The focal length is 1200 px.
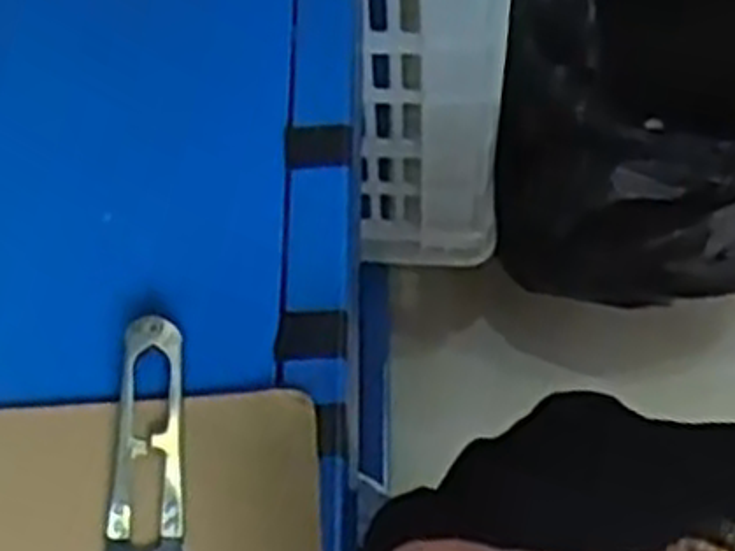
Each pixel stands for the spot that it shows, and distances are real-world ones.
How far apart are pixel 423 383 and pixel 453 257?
0.134 meters

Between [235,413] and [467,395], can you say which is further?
[467,395]

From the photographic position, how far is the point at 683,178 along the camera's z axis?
0.825m

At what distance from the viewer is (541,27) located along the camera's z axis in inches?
35.13

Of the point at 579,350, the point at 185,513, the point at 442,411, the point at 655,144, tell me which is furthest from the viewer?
the point at 579,350

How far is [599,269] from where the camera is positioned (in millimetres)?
909

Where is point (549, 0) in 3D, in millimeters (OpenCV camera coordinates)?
(139, -209, 920)

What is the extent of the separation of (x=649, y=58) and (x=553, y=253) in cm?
20.8

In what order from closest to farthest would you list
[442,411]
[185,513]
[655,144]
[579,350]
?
[185,513] < [655,144] < [442,411] < [579,350]

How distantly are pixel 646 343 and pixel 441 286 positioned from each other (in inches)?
7.97

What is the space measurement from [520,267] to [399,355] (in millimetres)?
203

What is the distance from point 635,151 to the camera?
0.827 metres

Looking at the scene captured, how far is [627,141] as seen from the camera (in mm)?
825

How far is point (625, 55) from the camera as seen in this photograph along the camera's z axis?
1003mm

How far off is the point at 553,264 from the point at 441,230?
9.2 centimetres

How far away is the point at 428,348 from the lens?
1.077 m

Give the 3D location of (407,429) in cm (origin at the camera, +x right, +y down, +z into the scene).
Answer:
(3.5, 13.1, 102.1)

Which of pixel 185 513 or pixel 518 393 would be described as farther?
pixel 518 393

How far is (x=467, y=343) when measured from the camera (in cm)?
107.1

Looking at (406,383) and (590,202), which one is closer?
(590,202)

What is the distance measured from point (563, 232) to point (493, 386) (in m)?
0.203

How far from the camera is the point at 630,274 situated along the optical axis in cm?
90.9

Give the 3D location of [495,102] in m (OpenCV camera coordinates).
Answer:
(0.086, -0.116, 0.812)
